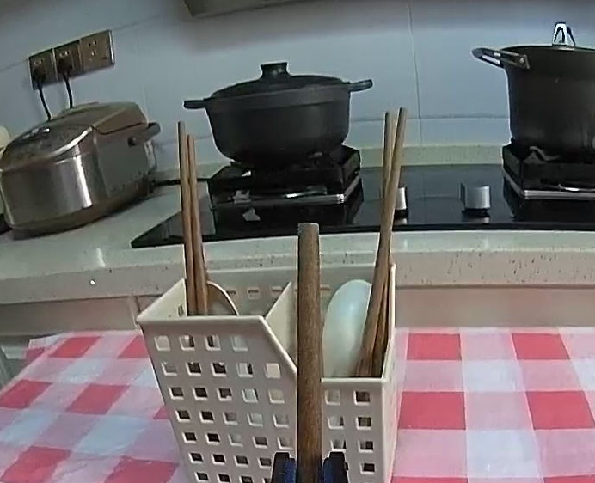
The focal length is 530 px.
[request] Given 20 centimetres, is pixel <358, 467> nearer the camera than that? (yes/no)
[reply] No.
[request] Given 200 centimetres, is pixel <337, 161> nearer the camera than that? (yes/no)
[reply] Yes.
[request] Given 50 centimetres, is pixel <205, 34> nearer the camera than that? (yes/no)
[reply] No.
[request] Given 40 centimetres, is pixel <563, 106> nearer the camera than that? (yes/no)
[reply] No.
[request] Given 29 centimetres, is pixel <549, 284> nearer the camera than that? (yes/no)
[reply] No.
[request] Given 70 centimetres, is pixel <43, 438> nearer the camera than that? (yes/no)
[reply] Yes.
